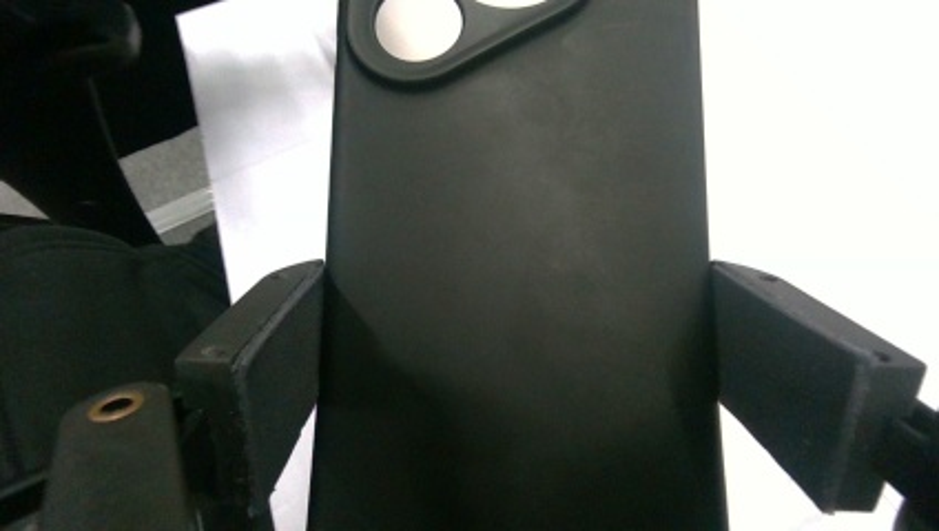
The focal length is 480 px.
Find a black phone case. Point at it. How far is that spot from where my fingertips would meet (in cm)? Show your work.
Where the fingertips would meet: at (506, 293), depth ~ 11.2 cm
Black phone case: at (519, 372), depth ~ 8.0 cm
Ahead = object depth - fingertip depth = 8.0 - 11.2 = -3.2 cm
Right of the fingertips ~ 0.0 cm
Down from the fingertips ~ 1.1 cm
Distance = sqrt(ahead**2 + right**2 + down**2) = sqrt((-3.2)**2 + 0.0**2 + 1.1**2) = 3.4 cm
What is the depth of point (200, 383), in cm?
5.9
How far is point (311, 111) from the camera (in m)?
0.342
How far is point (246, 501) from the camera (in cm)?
6.4
